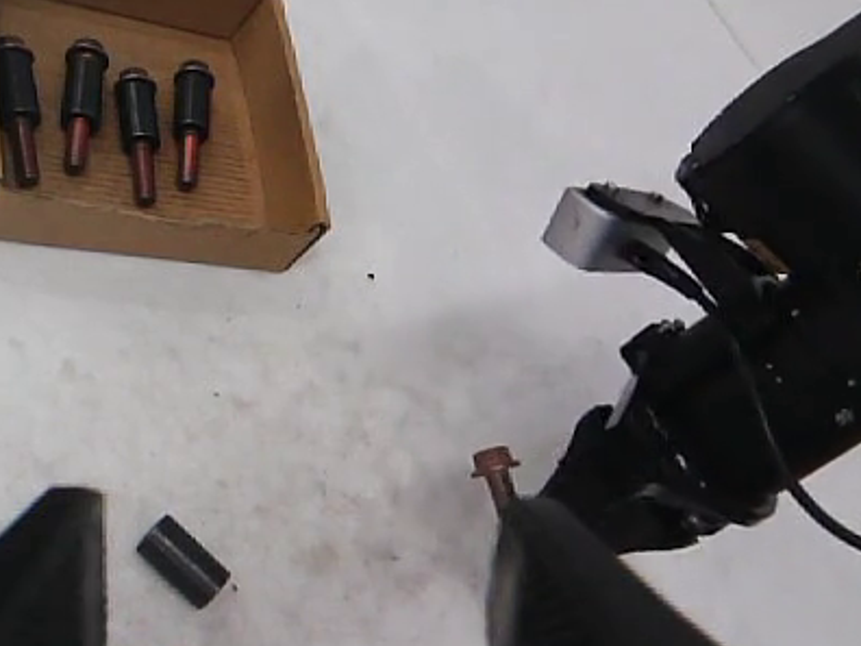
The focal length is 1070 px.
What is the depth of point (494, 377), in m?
0.539
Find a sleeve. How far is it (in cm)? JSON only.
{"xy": [183, 564], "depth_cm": 39.6}
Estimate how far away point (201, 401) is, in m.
0.454
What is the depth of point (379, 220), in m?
0.561
